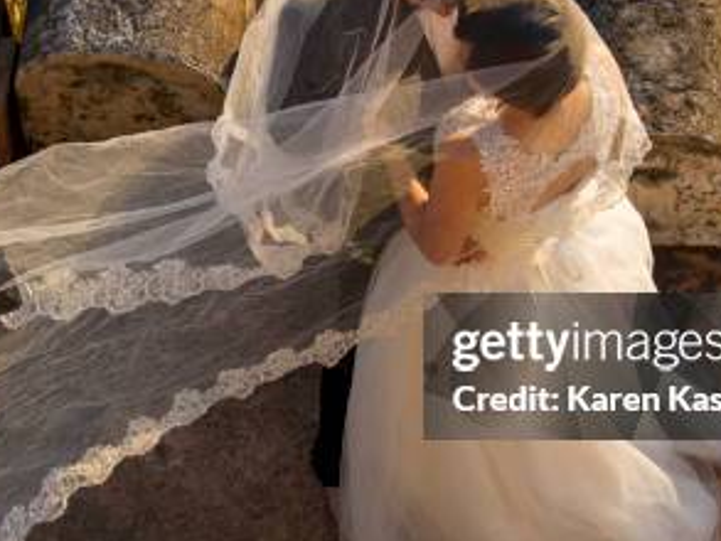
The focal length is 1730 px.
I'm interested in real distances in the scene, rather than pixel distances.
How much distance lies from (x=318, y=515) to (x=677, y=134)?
1.14 meters

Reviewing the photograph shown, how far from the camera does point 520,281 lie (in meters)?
3.39

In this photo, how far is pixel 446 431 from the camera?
11.4 feet

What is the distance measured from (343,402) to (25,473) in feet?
2.51

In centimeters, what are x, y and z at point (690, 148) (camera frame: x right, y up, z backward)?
(69, 25, -363)

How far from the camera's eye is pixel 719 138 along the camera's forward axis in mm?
3618

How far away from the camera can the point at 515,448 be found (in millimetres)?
3512

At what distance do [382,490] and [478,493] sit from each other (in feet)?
0.66

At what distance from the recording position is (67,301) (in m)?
3.37

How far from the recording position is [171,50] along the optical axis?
3727 millimetres

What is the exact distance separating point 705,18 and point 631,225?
524mm

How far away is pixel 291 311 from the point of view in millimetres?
3494

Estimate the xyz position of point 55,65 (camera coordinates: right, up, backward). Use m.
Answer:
(-0.67, 0.45, -3.76)

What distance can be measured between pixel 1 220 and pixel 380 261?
2.51 feet

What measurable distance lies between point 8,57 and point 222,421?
98cm

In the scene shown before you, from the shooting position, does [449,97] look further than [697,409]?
No

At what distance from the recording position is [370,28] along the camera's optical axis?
131 inches

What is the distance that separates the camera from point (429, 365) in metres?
3.46

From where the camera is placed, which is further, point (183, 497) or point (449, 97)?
point (183, 497)

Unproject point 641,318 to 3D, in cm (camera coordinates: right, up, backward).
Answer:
(60, -10, -372)
